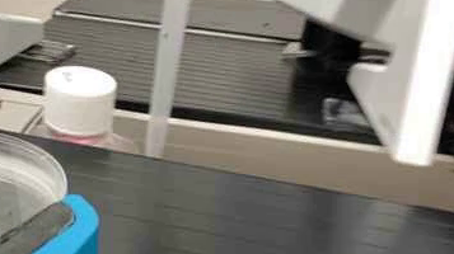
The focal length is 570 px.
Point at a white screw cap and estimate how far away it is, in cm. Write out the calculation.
Pixel: (79, 100)
Opposite edges: (44, 100), (115, 102)
Span in pixels = √((115 − 44)² + (102 − 100)²) = 71 px
True span ≈ 3.8 cm
Distance = focal length × true span / span in pixels = 570 × 3.8 / 71 = 30.5 cm
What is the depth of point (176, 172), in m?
0.290
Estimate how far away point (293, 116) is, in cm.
38.1
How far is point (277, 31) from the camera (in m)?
0.637
